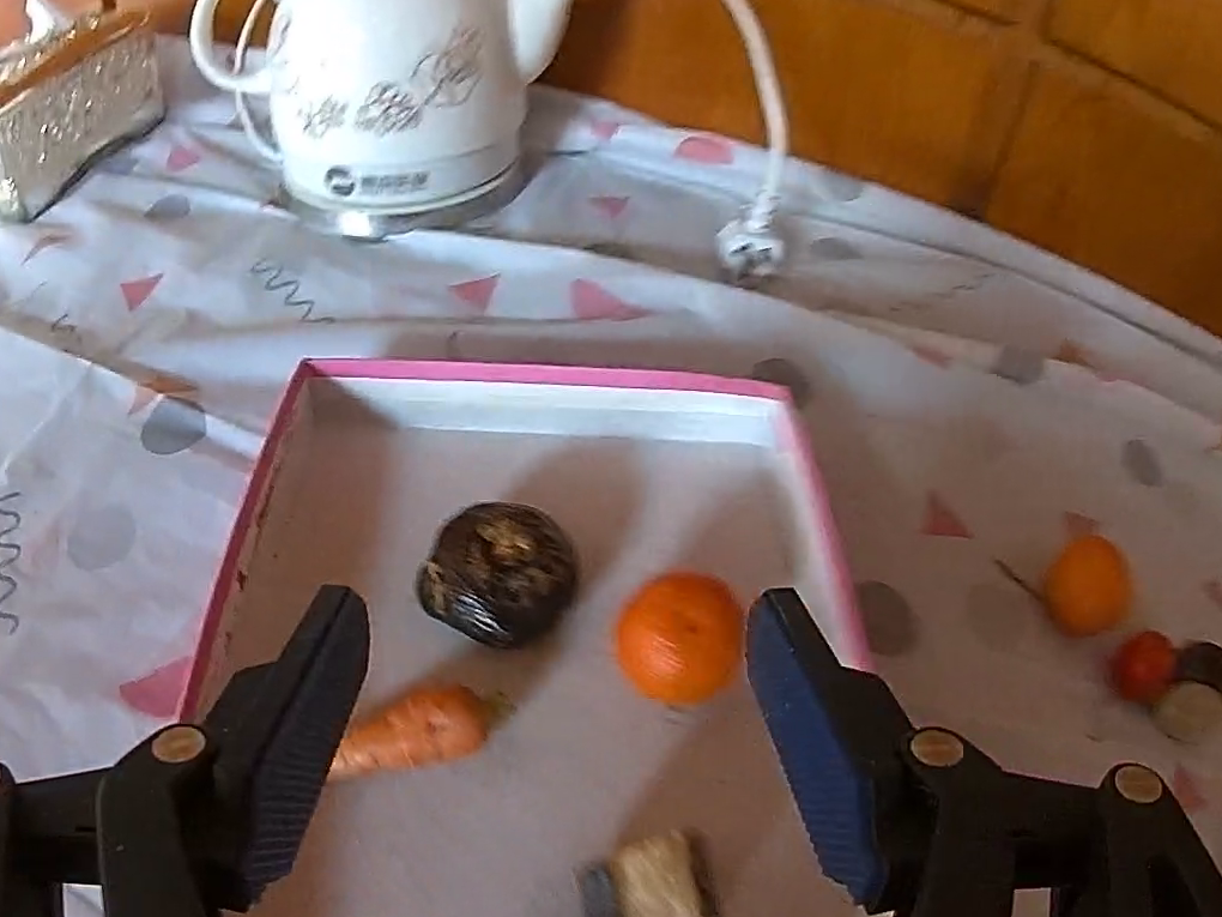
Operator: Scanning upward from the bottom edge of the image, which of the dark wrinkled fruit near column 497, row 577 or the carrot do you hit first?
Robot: The carrot
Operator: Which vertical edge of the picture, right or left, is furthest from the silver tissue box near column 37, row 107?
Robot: Right
